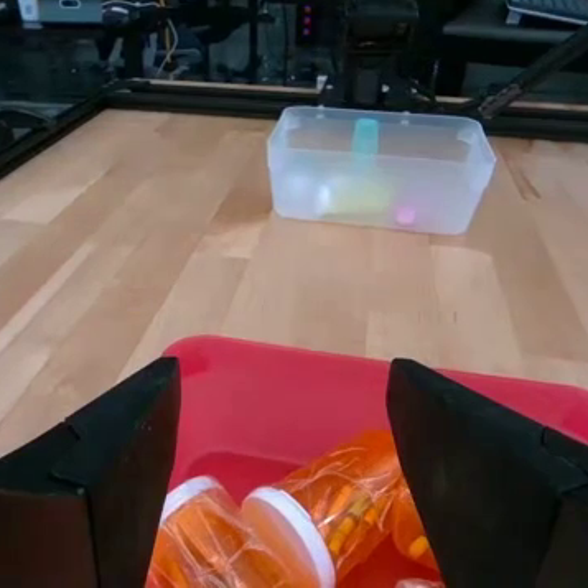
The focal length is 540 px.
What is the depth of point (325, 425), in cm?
24.7
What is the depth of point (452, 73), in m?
0.978
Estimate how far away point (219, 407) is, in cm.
25.6
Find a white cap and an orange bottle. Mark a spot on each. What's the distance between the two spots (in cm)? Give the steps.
White cap: at (277, 516), depth ≈ 18.6 cm
Orange bottle: at (208, 554), depth ≈ 18.0 cm
Difference in the image plane ≈ 2.6 cm
Depth difference = 18.6 - 18.0 = 0.6 cm
Straight-line distance = √(difference in the image plane² + depth difference²) = √(2.6² + 0.6²) = 2.7 cm
